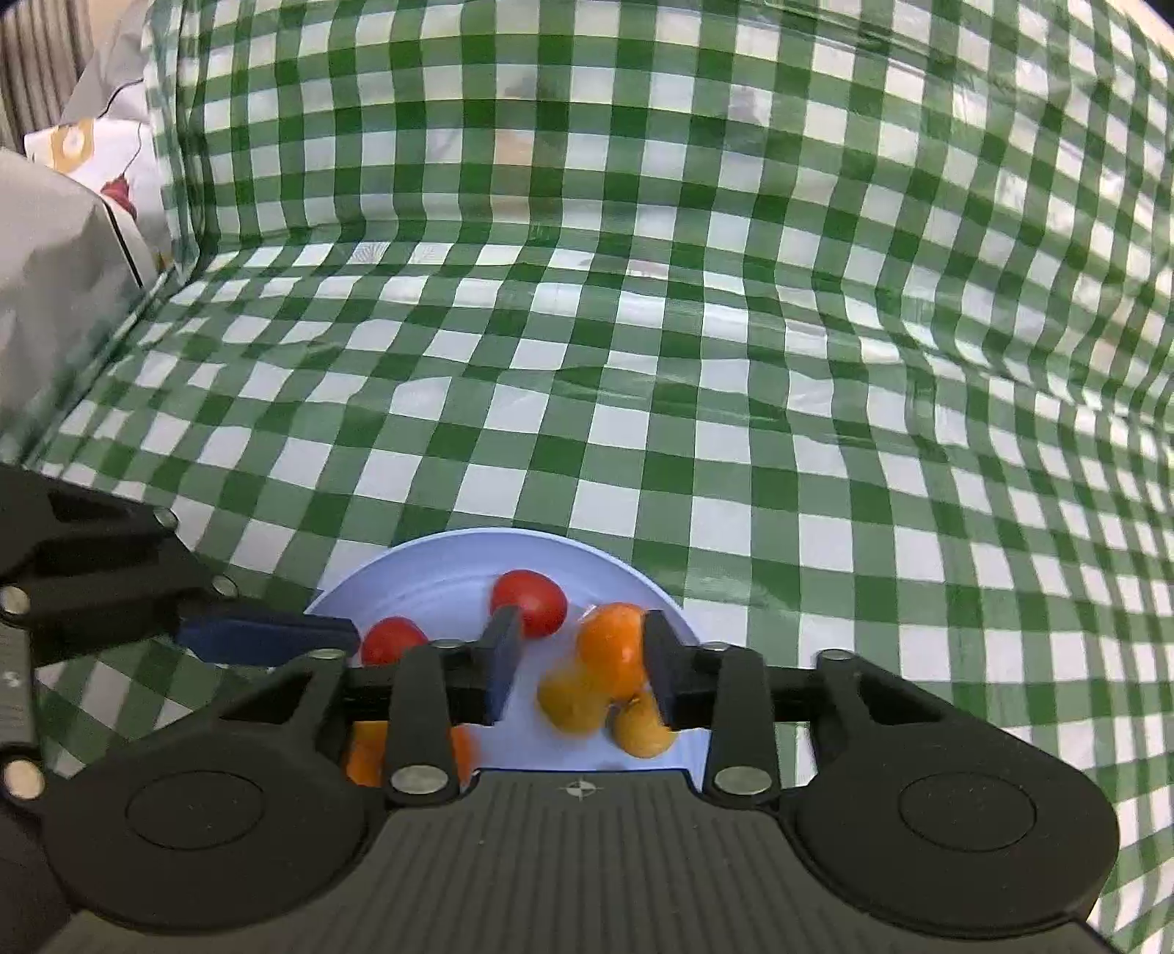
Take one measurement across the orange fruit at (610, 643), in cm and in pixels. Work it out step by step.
Actual span ≈ 3.9 cm
Edges: (609, 604), (612, 699)
Apparent span = √((612 − 609)² + (699 − 604)²) = 95 px
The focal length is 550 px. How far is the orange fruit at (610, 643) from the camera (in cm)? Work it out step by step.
Distance from the camera = focal length × actual span ÷ apparent span = 550 × 3.9 ÷ 95 = 22.6 cm
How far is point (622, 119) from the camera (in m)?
0.362
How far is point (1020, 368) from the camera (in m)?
0.394
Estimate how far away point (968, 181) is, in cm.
31.9
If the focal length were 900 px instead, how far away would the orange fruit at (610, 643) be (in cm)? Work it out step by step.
Distance from the camera = focal length × actual span ÷ apparent span = 900 × 3.9 ÷ 95 = 36.9 cm
